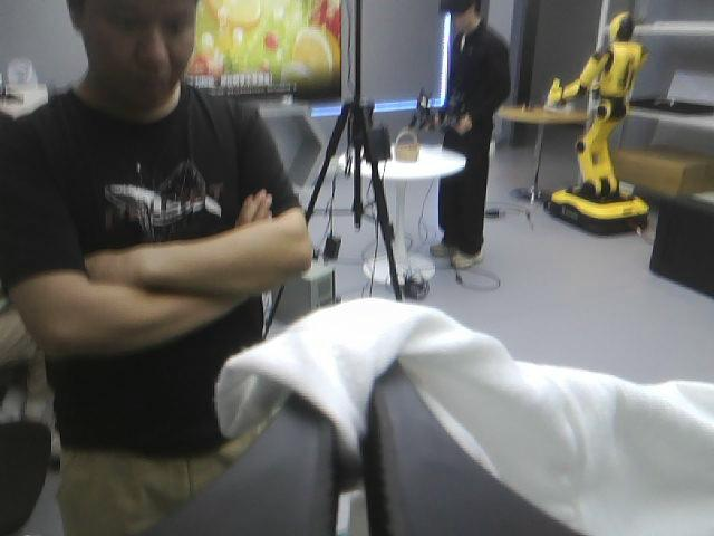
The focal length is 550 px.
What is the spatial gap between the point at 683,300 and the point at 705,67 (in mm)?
1796

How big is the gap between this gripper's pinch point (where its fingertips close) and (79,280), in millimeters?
722

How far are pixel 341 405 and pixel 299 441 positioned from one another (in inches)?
0.57

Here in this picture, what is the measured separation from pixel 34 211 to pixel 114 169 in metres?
0.117

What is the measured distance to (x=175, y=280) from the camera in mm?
786

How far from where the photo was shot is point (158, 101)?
0.794 meters

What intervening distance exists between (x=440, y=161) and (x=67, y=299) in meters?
2.440

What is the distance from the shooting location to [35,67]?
3937 millimetres

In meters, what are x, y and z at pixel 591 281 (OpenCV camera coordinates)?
(1.500, 0.260, 3.481)

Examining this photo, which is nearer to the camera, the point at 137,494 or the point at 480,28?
the point at 137,494

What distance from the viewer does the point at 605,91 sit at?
3830 mm

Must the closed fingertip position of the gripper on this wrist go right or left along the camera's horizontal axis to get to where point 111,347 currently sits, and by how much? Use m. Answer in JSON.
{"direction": "left", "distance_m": 0.329}

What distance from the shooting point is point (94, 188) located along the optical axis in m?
0.776

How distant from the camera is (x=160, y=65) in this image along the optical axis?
74.3 cm

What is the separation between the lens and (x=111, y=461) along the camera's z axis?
2.942ft

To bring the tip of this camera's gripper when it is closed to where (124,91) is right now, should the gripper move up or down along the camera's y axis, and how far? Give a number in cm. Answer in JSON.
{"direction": "up", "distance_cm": 23.8}

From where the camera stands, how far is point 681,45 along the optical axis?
4.036 m

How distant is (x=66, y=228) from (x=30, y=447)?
1131mm

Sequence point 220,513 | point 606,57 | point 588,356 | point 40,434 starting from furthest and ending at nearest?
point 606,57, point 588,356, point 40,434, point 220,513

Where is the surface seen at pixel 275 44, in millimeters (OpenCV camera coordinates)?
(-552, -1403, 3955)

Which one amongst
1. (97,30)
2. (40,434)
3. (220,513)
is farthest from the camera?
(40,434)

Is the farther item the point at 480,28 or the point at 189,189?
the point at 480,28

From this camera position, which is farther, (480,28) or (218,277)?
(480,28)

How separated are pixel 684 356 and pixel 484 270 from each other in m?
1.263

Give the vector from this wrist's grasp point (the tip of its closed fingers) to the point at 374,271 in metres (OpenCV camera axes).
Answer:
(0.137, 0.167, 3.367)

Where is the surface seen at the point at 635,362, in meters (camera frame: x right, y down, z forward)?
(1.359, 0.586, 2.677)

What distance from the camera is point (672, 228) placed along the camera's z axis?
11.222ft
